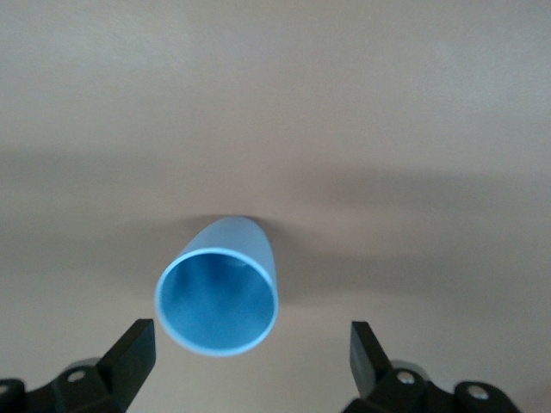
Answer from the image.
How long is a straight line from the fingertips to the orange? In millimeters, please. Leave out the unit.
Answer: No orange visible
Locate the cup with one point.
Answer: (217, 302)
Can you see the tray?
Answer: No
